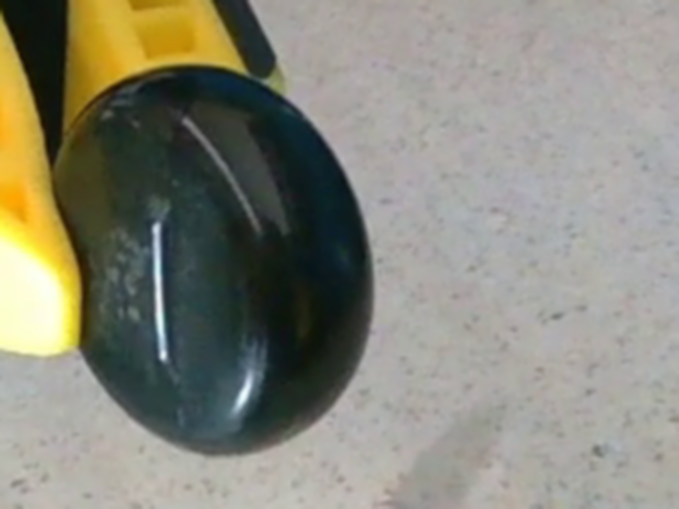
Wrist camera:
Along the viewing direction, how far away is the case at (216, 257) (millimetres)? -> Depth: 119 mm.
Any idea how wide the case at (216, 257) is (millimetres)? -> Roughly 36 mm.
